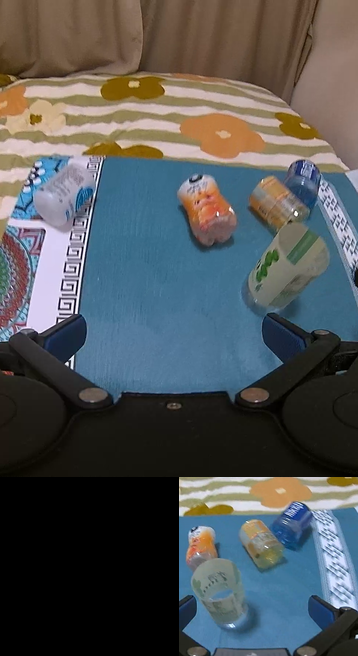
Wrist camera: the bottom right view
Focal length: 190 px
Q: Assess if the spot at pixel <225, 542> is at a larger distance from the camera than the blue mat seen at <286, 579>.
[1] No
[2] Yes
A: 2
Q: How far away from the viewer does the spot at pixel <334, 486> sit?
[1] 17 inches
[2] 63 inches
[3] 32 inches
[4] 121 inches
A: 3
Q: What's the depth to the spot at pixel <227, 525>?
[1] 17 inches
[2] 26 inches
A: 1
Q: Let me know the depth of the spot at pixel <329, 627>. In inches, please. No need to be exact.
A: 3 inches
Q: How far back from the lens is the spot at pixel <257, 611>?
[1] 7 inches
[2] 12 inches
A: 2
